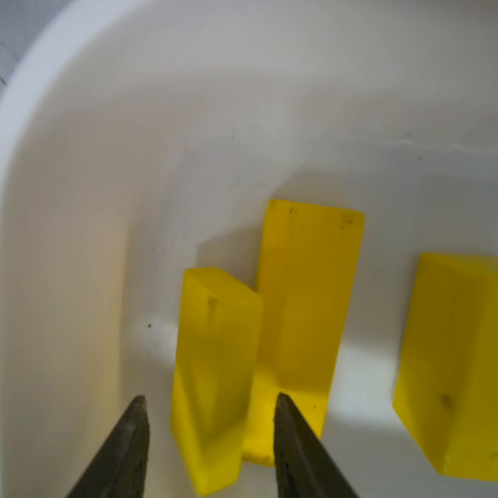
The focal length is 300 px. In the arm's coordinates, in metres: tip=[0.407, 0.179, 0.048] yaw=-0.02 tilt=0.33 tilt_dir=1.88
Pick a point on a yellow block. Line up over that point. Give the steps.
Yellow block: pixel (496, 315)
Spot straight below the gripper: (213, 412)
Gap right in the image ≈ 0.074 m
Gap up in the image ≈ 0.034 m
Image right, in the arm's axes = (cos(yaw), sin(yaw)) = (cos(-0.02), sin(-0.02)) = (1.000, -0.020)
Image up, in the arm's axes = (-sin(yaw), cos(yaw)) = (0.020, 1.000)
Move = gap right · image right + gap up · image up = 0.074 · (1.000, -0.020) + 0.034 · (0.020, 1.000) = (0.075, 0.033) m
New position = tip + move = (0.407, 0.179) + (0.075, 0.033) = (0.482, 0.212) m
Distance to move = √(0.075² + 0.033²) = 0.082 m
Lined up to begin with (within 0.02 m)? 0.082 ≥ 0.02, so no
